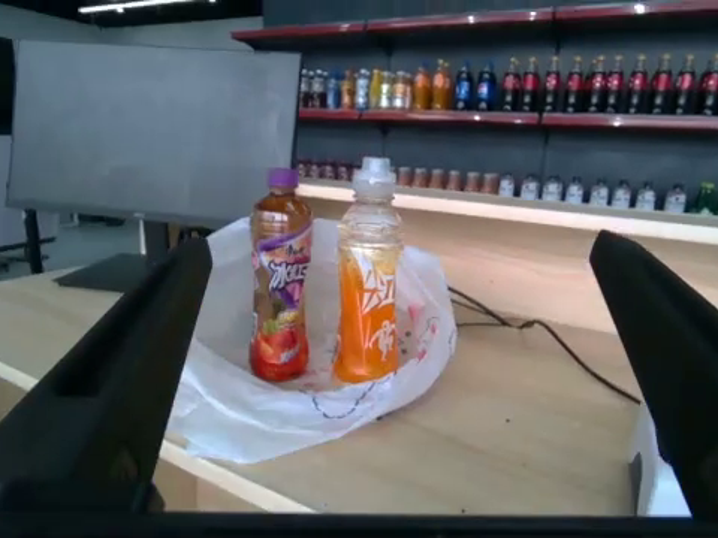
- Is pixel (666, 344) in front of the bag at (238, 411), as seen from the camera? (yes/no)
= yes
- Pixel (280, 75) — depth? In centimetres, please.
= 75.8
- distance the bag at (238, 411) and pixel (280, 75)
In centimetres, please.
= 54.4
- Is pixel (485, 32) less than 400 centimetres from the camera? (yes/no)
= yes
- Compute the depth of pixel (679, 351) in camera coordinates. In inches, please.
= 3.4
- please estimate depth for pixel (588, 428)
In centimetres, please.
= 47.1
